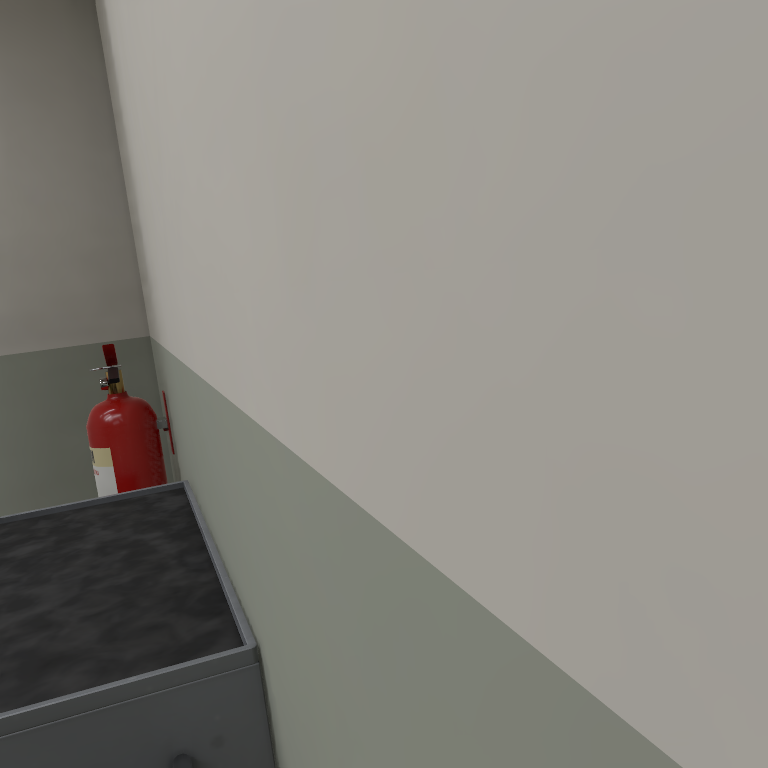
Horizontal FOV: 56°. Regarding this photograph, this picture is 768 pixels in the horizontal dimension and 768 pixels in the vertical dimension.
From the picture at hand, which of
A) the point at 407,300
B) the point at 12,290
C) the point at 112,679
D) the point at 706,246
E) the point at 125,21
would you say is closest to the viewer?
the point at 706,246

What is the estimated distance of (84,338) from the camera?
73.47 inches

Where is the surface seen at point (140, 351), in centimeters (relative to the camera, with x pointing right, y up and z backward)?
(-64.0, 8.5, -191.6)

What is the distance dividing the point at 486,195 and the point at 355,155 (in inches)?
3.14

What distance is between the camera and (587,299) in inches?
4.75

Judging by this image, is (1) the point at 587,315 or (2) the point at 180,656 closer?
(1) the point at 587,315

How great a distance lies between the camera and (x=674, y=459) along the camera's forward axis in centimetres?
10.7

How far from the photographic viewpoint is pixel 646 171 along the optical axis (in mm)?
103

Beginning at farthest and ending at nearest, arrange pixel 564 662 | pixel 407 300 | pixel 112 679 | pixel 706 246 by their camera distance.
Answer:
pixel 112 679, pixel 407 300, pixel 564 662, pixel 706 246

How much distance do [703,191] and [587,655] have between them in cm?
8.8

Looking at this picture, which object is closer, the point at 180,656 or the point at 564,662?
the point at 564,662

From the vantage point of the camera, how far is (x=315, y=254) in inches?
10.75

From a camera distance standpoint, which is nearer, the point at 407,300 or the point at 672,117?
the point at 672,117

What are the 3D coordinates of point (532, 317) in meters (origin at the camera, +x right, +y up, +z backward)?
(0.028, 0.013, -0.137)

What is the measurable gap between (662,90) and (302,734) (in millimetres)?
497

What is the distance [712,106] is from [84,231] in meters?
1.956

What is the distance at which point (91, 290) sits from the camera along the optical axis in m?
1.861

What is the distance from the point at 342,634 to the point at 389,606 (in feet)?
0.288

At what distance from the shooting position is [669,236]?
3.97 inches

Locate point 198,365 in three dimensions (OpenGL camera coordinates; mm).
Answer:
(-199, 20, -780)

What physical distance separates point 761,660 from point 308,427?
24.9 centimetres

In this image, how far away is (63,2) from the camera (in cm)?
177.6

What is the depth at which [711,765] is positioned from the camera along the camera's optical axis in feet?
0.361
